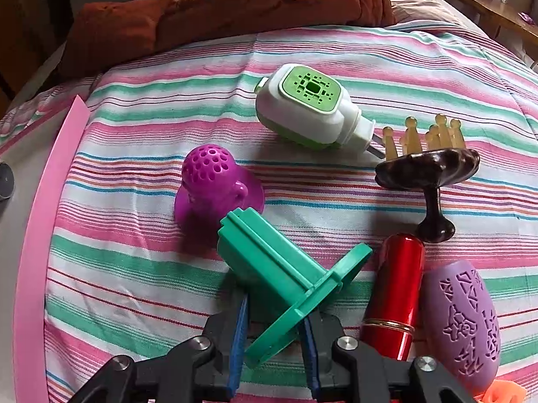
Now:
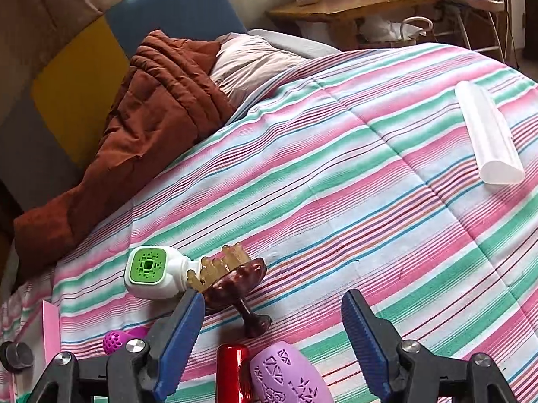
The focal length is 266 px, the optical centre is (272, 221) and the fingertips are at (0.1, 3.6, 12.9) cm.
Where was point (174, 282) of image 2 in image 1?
[342, 126]
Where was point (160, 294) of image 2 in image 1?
[315, 130]
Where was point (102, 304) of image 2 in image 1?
[173, 121]
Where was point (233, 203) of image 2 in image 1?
[402, 93]
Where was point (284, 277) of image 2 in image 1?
[457, 193]
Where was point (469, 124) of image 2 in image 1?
out of view
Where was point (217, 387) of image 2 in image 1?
[383, 291]
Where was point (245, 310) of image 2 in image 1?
[436, 203]
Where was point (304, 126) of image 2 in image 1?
[473, 76]
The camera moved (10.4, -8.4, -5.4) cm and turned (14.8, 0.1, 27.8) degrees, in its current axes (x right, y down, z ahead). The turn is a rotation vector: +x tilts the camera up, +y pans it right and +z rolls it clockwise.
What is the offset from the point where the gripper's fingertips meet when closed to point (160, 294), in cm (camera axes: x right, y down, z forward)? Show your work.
Same point in image 1: (315, 130)
Lens distortion: too large to triangulate
Depth ≈ 21.1 cm
Right of the camera ≈ -9.7 cm
Down from the camera ≈ 6.3 cm
From the fingertips = (right, down, depth) − fingertips = (-9.7, 6.3, 21.1) − (0.1, 3.6, 12.9) = (-9.8, 2.7, 8.2) cm
Between the fingers? no
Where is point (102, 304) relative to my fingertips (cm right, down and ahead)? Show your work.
Same point in image 1: (173, 121)
Lens distortion: too large to triangulate
Depth ≈ 26.3 cm
Right of the camera ≈ -20.5 cm
Down from the camera ≈ 10.0 cm
From the fingertips = (right, down, depth) − fingertips = (-20.5, 10.0, 26.3) − (0.1, 3.6, 12.9) = (-20.6, 6.4, 13.4) cm
Between the fingers? no
